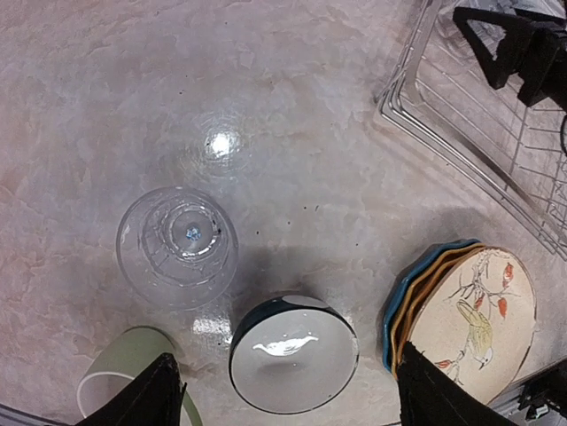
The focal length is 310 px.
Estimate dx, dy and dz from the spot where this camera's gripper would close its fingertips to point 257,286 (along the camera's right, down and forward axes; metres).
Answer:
(-0.027, 0.020, 0.204)

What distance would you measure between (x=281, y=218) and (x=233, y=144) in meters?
0.08

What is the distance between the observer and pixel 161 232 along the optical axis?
27.8 cm

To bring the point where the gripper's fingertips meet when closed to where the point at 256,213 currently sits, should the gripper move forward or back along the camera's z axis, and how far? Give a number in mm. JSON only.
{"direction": "forward", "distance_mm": 197}

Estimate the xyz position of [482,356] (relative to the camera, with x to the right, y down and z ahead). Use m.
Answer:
(0.230, 0.166, 0.287)

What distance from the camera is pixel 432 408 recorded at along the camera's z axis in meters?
0.07

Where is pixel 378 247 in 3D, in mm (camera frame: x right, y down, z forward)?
(98, 35, 316)

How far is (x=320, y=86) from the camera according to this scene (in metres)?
0.29

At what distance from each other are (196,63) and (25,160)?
0.679 feet

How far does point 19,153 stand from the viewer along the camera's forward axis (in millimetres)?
243

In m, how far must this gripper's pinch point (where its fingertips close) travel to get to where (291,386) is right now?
0.21

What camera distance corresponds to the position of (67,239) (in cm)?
26.1

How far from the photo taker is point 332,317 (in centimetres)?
24.7

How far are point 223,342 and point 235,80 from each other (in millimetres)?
258

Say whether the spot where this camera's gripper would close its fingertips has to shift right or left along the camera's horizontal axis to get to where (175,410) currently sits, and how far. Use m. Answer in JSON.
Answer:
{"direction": "left", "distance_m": 0.037}

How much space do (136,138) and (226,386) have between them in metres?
0.27

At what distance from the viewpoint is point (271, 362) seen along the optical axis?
260 millimetres

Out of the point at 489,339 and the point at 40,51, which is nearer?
the point at 40,51

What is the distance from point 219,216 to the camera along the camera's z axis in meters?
0.29

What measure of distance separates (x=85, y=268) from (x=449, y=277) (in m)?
0.36

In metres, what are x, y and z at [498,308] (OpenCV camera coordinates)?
(0.248, 0.110, 0.293)

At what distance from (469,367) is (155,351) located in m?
0.33

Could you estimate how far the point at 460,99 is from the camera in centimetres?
31.8

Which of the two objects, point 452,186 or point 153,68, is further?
point 452,186

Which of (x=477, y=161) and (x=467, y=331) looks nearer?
(x=467, y=331)
